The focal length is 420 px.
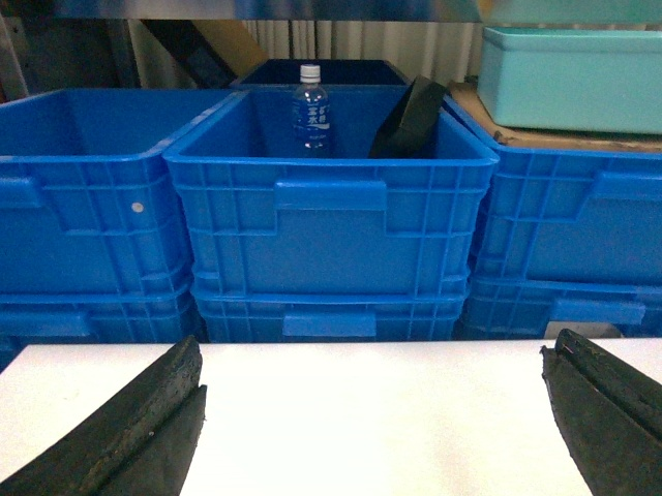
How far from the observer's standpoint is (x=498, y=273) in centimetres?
48.2

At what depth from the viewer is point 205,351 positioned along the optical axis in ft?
1.476

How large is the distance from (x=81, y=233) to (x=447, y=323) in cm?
39.3

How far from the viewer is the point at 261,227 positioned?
41.0 cm

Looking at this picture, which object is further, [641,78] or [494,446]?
[641,78]

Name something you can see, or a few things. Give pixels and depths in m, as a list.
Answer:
- white table (372, 414): 0.387 m

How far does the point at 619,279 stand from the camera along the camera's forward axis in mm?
485

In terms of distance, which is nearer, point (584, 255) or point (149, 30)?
point (584, 255)

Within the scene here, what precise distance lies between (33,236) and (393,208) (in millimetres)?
350

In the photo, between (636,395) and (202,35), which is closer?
(636,395)

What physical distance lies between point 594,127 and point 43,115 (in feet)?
2.549

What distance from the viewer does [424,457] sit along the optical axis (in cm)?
35.1

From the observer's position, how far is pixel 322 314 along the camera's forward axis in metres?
0.457

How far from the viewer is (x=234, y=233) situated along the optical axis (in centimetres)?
41.0

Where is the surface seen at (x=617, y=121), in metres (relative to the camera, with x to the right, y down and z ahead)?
(0.313, -0.156, 0.470)

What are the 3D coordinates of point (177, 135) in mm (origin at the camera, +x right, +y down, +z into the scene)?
(-172, -129, 438)

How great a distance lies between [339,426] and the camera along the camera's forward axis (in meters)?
0.376

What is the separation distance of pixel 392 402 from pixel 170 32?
108.0cm
